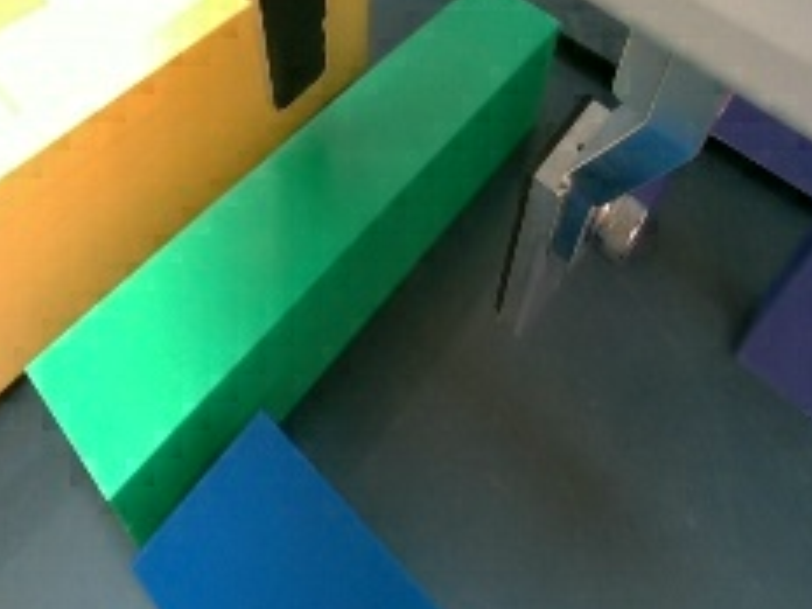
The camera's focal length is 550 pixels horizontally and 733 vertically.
Measured from the camera, the green bar at pixel (246, 306) is 14.1 centimetres away.
Measured in 3D, the distance from the green bar at pixel (246, 306) to the yellow board at pixel (99, 68) is 7.2 centimetres.
Measured end to end, the green bar at pixel (246, 306) is approximately 19.2 centimetres.
